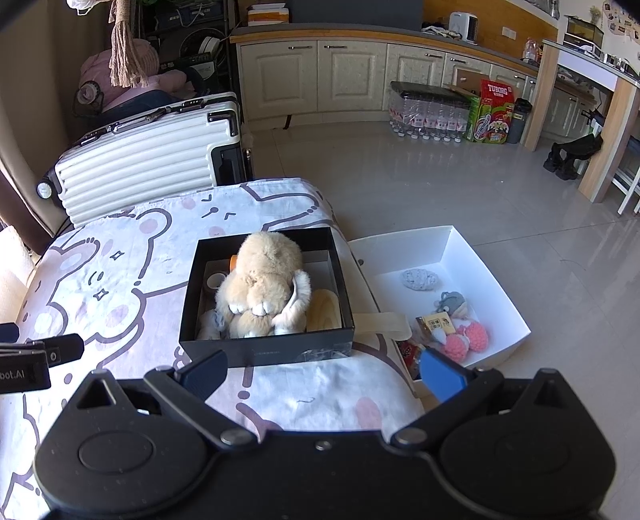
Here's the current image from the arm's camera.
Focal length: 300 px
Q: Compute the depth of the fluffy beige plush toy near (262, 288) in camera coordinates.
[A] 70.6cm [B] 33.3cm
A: B
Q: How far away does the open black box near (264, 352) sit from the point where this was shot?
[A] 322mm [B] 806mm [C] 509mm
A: A
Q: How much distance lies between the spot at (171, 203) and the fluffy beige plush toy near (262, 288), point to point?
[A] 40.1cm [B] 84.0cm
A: A
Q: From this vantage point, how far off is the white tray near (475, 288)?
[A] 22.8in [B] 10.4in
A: A
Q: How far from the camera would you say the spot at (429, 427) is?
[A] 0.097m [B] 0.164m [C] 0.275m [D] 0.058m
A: D
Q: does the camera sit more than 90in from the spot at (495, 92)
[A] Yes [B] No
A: B
